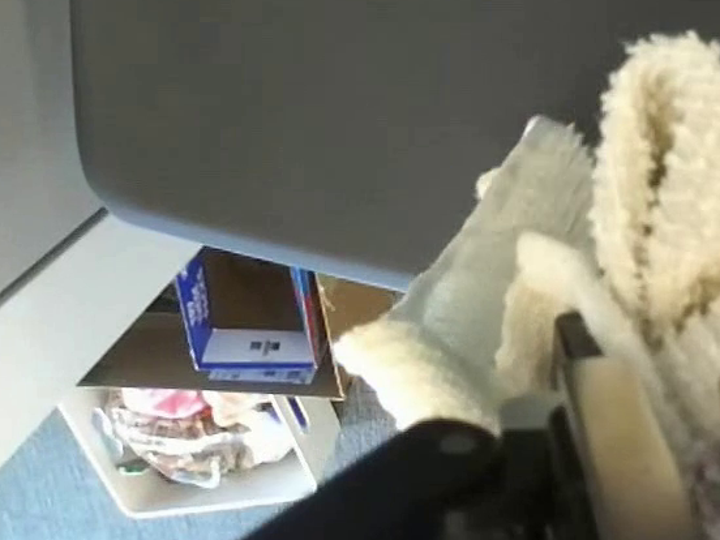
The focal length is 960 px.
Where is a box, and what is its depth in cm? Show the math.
Pixel: (244, 295)
Edges: (183, 317), (321, 317)
Size in the image = 321 − 183 = 138 px
True size ≈ 18.9 cm
Distance = focal length × true size / size in the image = 960 × 18.9 / 138 = 131.5 cm
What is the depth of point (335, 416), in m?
1.692
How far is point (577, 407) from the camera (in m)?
0.120
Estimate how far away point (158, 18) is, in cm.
53.5
